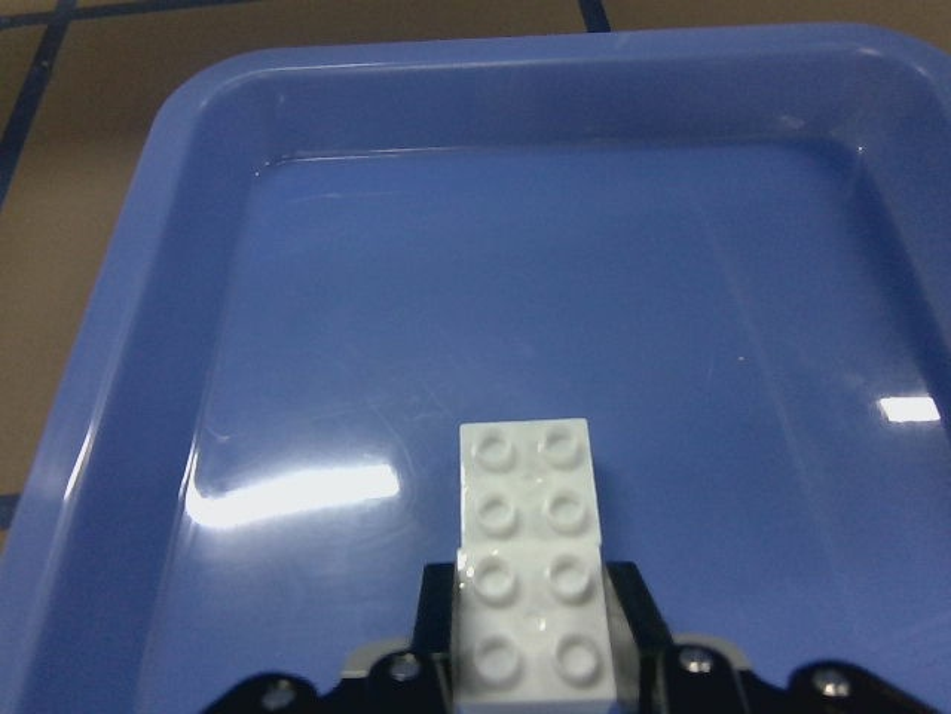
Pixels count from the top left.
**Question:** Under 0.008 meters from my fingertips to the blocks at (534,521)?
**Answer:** no

